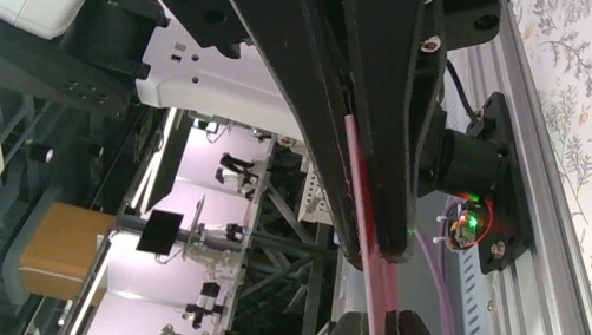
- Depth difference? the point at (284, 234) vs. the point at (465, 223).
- About 3383 millimetres
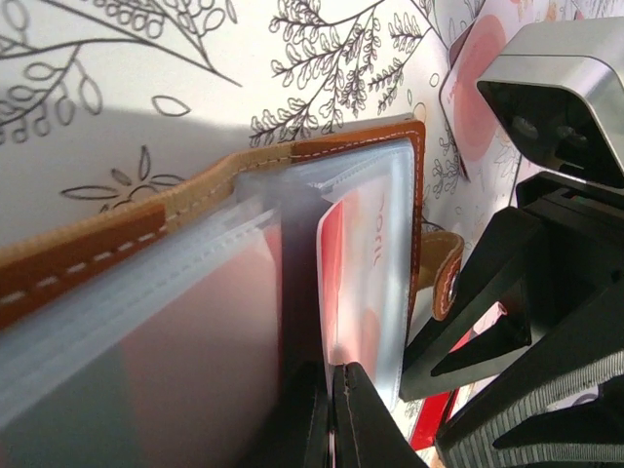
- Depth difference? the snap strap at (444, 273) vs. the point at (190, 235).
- About 57 millimetres
